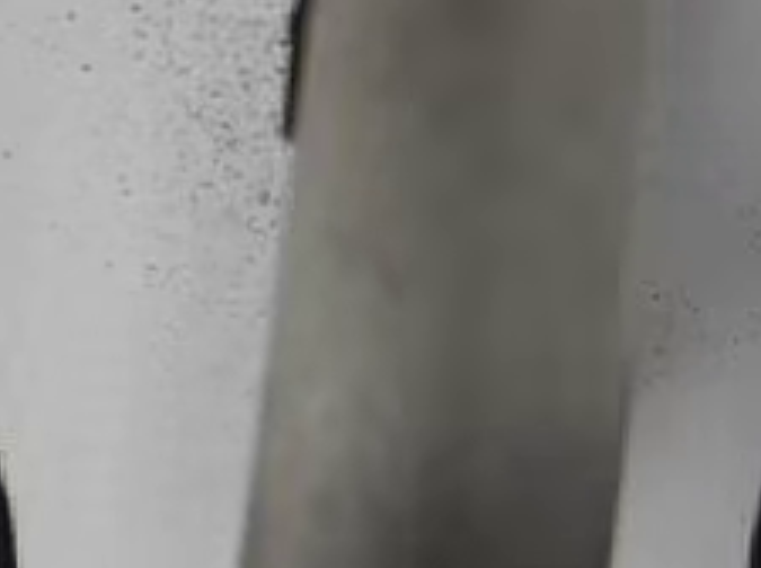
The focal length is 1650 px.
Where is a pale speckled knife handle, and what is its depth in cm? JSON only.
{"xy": [427, 542], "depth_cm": 7.6}
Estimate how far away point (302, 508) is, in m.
0.08
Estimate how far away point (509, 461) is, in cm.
7.5
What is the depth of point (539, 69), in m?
0.07
